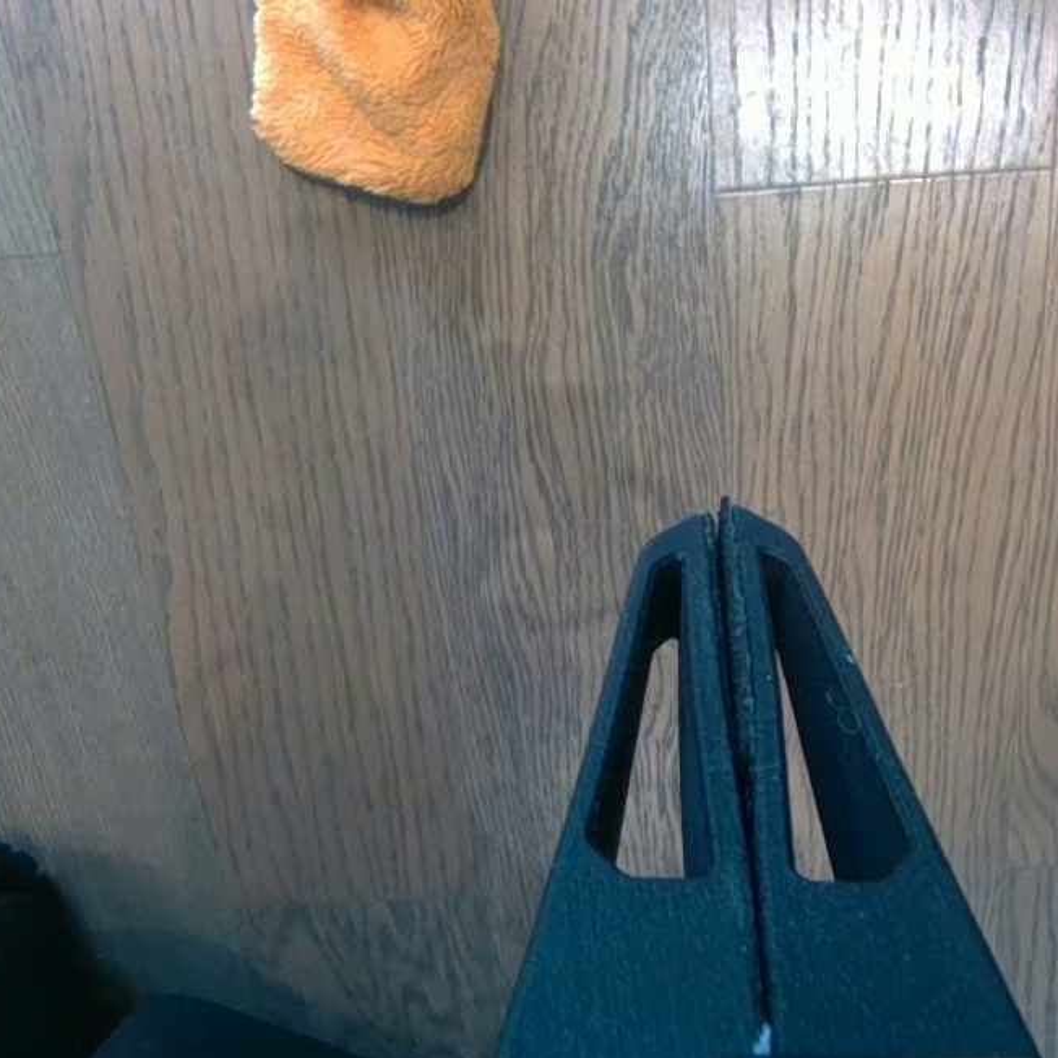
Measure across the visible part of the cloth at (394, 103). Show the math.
Physical span ~ 8.8 cm
Edge pixels: (250, 103), (490, 103)
Span in the image = 490 - 250 = 240 px
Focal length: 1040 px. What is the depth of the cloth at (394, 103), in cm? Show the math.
Depth = focal length * physical span / span in the image = 1040 * 8.8 / 240 = 38.1 cm
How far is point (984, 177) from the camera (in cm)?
38.5
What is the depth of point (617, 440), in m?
0.422
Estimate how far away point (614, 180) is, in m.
0.387
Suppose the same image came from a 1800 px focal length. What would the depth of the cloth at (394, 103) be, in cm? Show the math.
Depth = focal length * physical span / span in the image = 1800 * 8.8 / 240 = 66.0 cm
